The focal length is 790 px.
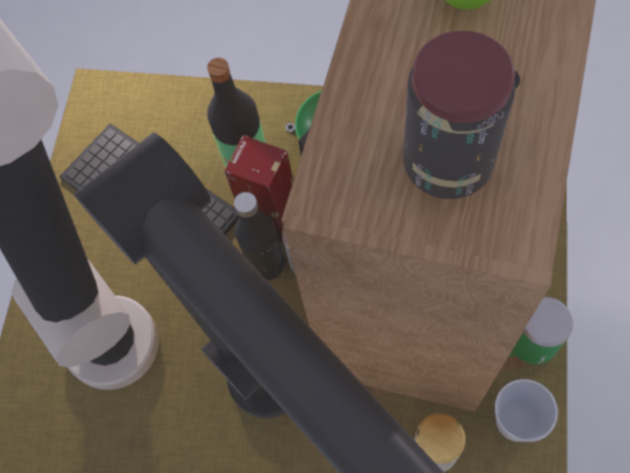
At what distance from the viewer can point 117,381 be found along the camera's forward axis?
1206 millimetres

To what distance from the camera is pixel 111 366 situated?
3.984 feet

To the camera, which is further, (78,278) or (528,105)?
(78,278)

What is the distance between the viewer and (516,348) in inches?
46.74

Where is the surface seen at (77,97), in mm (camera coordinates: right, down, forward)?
(-430, -251, 1455)

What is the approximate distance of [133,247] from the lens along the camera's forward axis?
0.752 metres

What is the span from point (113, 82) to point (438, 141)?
0.985m

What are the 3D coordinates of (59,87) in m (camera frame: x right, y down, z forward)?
(-0.748, -0.437, 2.356)

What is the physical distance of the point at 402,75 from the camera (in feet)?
2.503

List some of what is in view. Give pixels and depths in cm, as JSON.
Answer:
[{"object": "can", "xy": [544, 332], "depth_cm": 111.0}, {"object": "bottle", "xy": [258, 238], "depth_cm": 114.8}, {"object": "jar", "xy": [457, 112], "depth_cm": 58.0}]

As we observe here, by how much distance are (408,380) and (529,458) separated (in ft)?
0.738

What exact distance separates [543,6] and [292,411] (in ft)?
1.520

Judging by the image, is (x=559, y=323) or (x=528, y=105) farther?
(x=559, y=323)

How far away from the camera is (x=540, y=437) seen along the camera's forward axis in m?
1.082

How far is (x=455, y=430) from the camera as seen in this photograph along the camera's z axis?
1.054 metres

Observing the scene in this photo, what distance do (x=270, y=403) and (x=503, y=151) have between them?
60.5 cm

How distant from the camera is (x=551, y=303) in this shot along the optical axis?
3.693 ft
